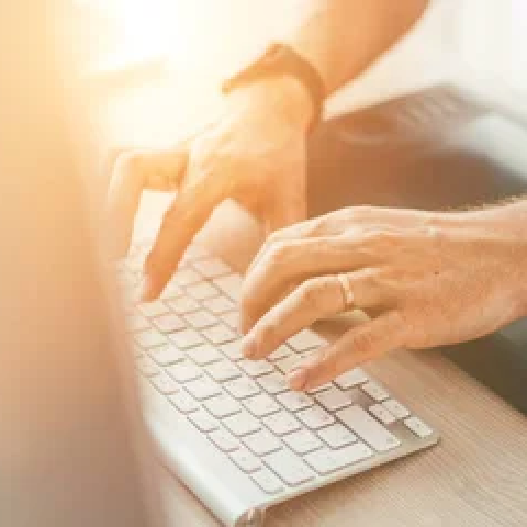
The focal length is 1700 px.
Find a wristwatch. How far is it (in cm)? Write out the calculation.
Location: (282, 69)
Edge pixels: (247, 66), (323, 88)
Size in the image = √((323 - 247)² + (88 - 66)²) = 79 px
True size ≈ 6.0 cm
Depth = focal length × true size / size in the image = 1700 × 6.0 / 79 = 129.1 cm
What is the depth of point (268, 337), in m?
0.973
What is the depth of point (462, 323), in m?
1.001
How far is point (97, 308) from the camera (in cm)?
59.2
